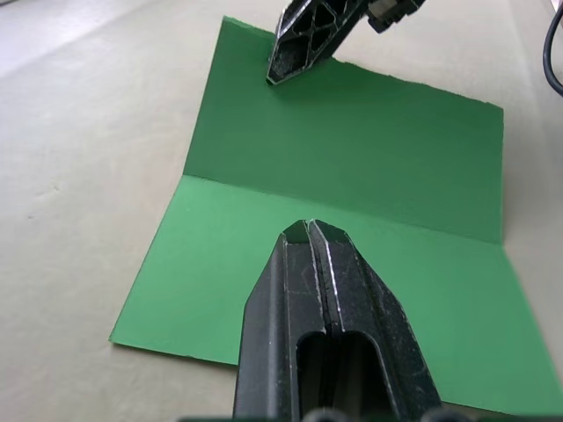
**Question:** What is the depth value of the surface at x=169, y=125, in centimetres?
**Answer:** Approx. 17.3 cm.

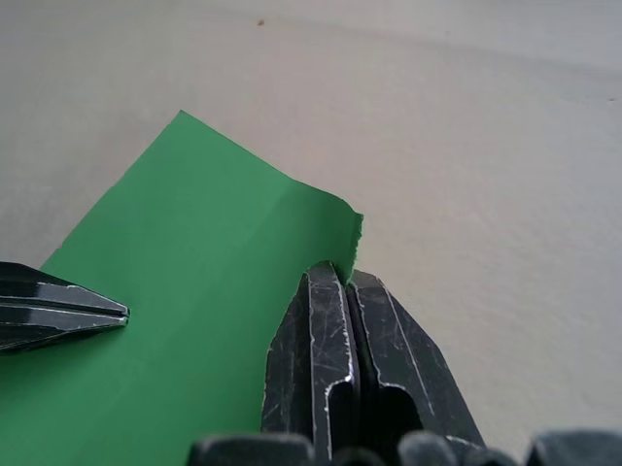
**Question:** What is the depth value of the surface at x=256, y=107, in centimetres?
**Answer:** Approx. 16.8 cm.

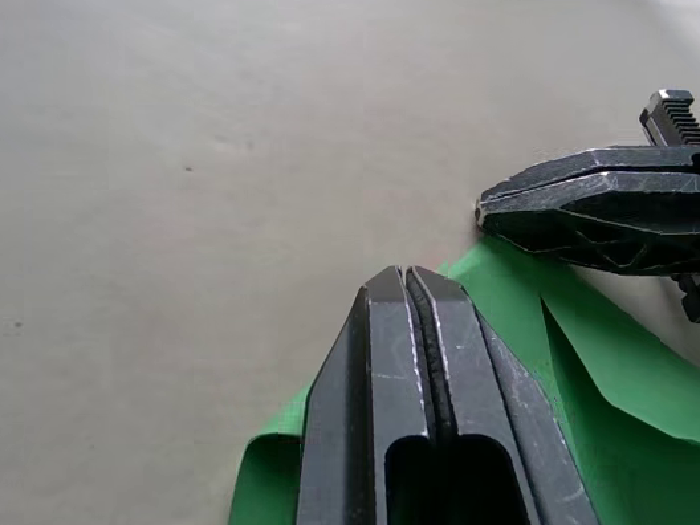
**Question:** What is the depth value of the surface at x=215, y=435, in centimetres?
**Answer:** Approx. 8.4 cm.

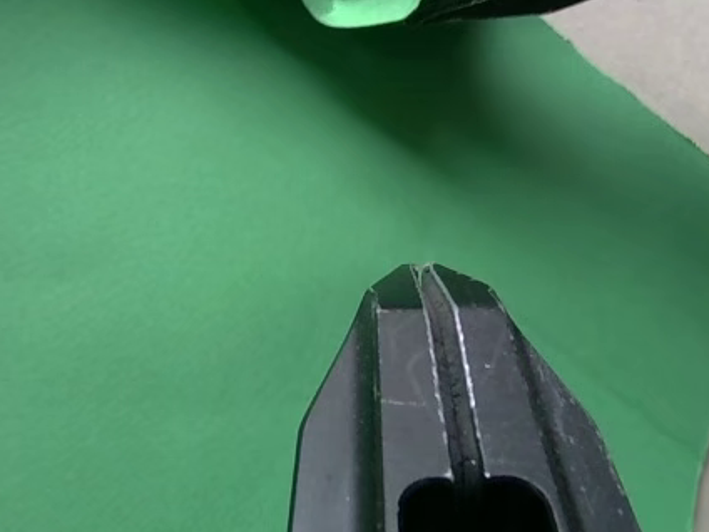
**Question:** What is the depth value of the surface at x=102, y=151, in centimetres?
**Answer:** Approx. 10.6 cm.

